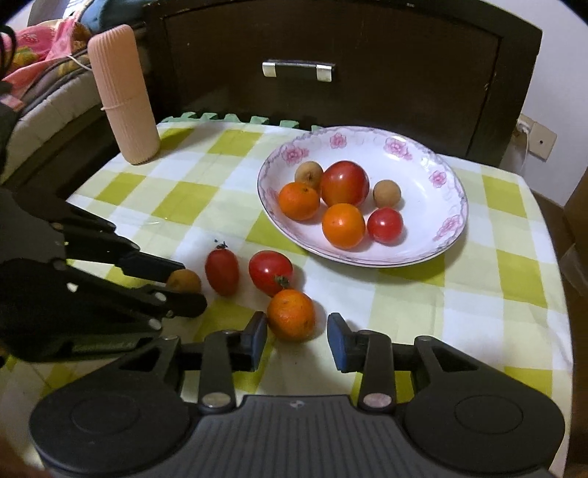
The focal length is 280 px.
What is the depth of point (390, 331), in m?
0.176
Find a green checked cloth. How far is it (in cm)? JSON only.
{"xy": [491, 298], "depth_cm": 18.2}
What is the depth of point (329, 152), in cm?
27.8
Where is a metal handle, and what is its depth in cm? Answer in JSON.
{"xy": [289, 68], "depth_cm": 27.8}
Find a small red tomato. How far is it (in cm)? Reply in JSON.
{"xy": [270, 267], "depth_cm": 18.4}
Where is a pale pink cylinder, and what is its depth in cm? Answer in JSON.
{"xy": [137, 127], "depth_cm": 27.3}
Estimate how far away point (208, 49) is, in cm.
29.9
